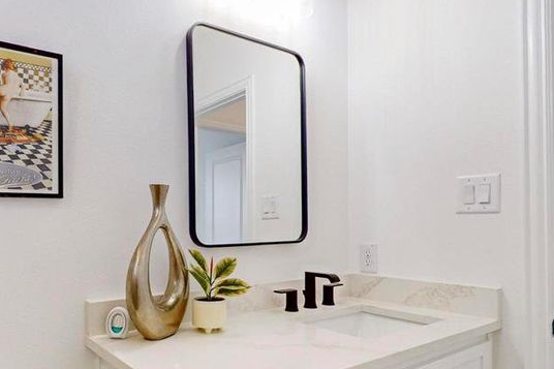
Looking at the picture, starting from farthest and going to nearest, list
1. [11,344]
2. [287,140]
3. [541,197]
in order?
[287,140] > [541,197] > [11,344]

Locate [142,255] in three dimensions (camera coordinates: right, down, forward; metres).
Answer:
(-0.34, 0.18, 1.07)

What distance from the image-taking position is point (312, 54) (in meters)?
1.75

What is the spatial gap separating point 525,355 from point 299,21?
1.34 m

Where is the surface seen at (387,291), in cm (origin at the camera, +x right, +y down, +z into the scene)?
(40, 40, 164)

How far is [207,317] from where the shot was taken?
117 cm

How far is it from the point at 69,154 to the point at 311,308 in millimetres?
912

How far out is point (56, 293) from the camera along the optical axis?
1067 mm

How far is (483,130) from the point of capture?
1.47 metres

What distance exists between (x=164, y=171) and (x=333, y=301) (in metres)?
0.76

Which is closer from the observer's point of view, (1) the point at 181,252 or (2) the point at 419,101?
(1) the point at 181,252

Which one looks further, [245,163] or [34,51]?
[245,163]

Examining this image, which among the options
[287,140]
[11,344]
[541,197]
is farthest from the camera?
[287,140]

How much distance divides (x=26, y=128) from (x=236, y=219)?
0.65 m

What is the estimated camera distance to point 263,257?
151 cm

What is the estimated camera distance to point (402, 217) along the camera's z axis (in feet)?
5.38

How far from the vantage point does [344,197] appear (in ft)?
5.87

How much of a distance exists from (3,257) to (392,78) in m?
1.40

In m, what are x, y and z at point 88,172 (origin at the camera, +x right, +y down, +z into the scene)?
(-0.50, -0.03, 1.15)

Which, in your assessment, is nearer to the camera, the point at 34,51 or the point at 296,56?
the point at 34,51

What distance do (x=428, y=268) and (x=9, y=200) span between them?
130cm

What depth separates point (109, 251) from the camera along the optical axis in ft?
3.81

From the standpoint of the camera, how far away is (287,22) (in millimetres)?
1668
